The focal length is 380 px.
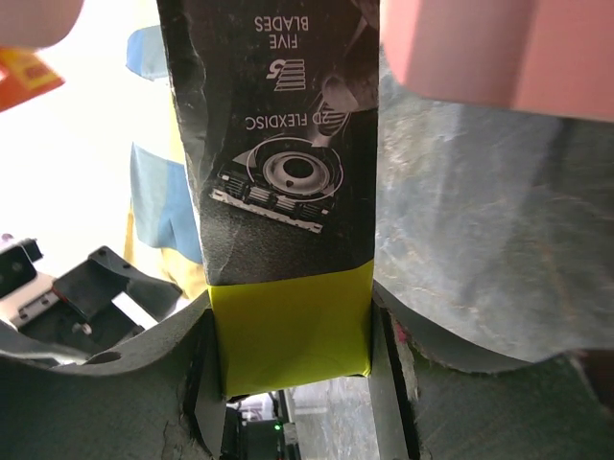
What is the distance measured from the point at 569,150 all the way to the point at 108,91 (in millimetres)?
738

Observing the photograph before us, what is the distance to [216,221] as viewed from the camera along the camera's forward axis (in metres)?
0.093

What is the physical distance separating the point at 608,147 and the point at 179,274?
62.3 centimetres

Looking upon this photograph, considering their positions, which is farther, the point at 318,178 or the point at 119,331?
the point at 119,331

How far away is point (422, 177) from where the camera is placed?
218mm

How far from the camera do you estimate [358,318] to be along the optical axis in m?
0.110

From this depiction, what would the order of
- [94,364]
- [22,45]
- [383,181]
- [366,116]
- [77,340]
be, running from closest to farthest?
[94,364]
[366,116]
[22,45]
[383,181]
[77,340]

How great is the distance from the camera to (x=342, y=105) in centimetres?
8.8

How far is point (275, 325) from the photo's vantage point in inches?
4.15

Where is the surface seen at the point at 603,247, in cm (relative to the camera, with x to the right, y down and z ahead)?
(8.9, 0.5, 11.1)

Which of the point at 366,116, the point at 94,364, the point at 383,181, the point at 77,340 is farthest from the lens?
the point at 77,340

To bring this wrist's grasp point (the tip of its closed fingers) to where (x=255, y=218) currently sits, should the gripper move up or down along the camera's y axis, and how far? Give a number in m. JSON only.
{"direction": "up", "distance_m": 0.024}

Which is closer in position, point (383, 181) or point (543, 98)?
point (543, 98)

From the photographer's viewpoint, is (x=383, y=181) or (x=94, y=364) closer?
(x=94, y=364)

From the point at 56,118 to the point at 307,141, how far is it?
0.757 meters

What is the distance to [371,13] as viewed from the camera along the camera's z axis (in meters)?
0.082

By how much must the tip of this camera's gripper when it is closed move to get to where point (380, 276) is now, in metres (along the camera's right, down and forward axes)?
(0.056, 0.012, 0.124)

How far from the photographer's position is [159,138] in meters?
0.541

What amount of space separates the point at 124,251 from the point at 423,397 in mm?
814

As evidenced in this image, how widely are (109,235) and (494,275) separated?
30.39 inches

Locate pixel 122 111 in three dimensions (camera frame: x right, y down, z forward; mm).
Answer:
(-337, -220, 686)

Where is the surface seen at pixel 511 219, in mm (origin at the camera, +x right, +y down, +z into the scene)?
(82, -4, 148)

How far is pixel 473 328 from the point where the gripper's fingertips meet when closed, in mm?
84

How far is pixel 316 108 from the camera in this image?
87 mm

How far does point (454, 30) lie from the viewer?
0.468 ft

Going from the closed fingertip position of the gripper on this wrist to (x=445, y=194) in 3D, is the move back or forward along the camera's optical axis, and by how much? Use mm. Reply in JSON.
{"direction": "forward", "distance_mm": 45}

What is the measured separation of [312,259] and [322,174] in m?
0.023
